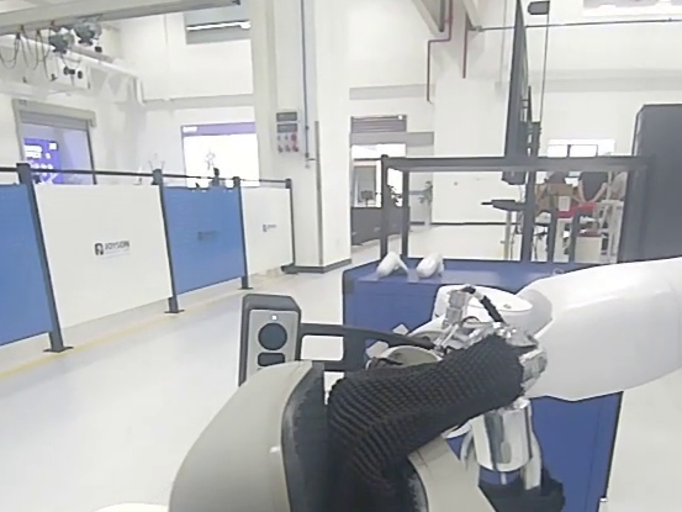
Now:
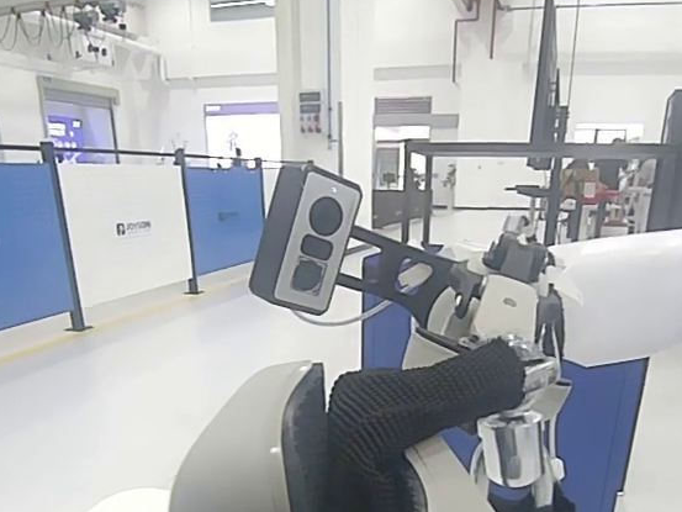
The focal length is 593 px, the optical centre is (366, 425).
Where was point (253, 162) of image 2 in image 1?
[231, 181]
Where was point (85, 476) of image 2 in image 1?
[67, 497]
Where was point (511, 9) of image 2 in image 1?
[482, 29]
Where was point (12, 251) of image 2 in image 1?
out of view
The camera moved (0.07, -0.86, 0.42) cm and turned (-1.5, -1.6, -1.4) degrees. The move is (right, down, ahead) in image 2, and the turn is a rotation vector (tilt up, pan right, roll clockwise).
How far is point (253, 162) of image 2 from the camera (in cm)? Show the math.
Match in image 1: (231, 181)
Lens distortion: small
Corrected for the turn = (231, 181) rotated by (1.5, 1.6, 1.4) degrees = (253, 161)
Shift in y = 161 - 162 = -1 px, too small to triangulate
Depth by eye ≈ 525.1 cm
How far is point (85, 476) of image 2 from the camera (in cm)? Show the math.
Match in image 1: (67, 497)
Lens distortion: small
Corrected for the turn = (67, 497) rotated by (1.5, 1.6, 1.4) degrees = (87, 473)
Shift in y = 473 - 476 = -3 px, too small to triangulate
Depth by eye ≈ 208.1 cm
